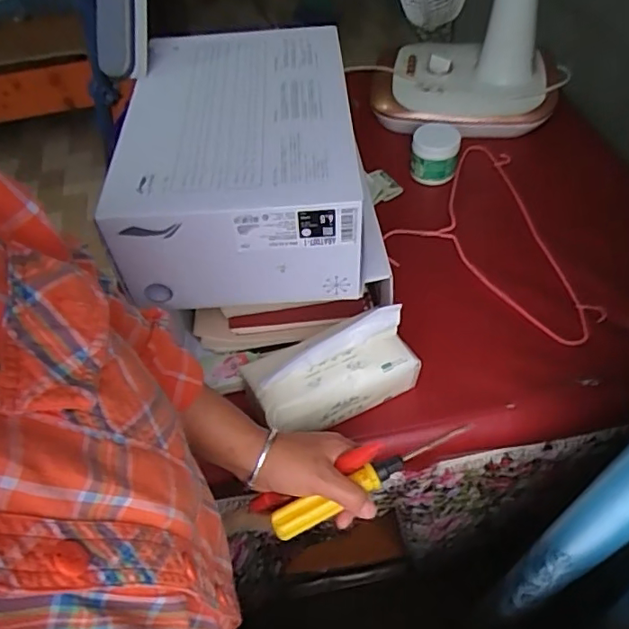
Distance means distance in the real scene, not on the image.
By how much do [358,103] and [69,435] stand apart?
2.947ft

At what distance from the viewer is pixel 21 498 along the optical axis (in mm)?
209

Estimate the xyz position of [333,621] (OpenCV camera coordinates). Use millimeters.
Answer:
(40, 646, 1130)

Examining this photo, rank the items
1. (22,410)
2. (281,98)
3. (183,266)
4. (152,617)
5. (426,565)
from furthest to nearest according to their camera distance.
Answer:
(426,565) > (281,98) > (183,266) > (152,617) > (22,410)

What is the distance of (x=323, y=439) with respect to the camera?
0.467 m

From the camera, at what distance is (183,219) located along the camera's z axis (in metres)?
0.460

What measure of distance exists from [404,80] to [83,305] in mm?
841

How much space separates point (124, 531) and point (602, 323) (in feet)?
2.023

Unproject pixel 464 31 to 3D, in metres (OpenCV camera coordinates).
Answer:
(0.284, -0.535, 1.026)

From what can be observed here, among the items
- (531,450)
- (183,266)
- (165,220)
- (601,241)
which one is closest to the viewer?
(165,220)

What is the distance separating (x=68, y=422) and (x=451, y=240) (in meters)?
0.620

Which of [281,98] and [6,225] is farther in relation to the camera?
[281,98]

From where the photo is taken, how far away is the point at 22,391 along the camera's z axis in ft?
0.719

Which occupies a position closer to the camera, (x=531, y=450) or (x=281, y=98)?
(x=281, y=98)

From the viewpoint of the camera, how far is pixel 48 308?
242 millimetres

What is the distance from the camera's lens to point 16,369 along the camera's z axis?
0.223m

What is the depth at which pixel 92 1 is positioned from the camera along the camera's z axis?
628 mm

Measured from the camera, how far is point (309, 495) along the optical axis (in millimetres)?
449

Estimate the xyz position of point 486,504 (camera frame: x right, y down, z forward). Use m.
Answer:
(0.260, 0.287, 0.813)

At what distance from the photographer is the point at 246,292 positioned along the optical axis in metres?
0.532

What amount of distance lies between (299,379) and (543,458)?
0.374 metres

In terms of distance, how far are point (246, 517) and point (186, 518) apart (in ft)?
0.710

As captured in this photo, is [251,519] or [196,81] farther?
[196,81]
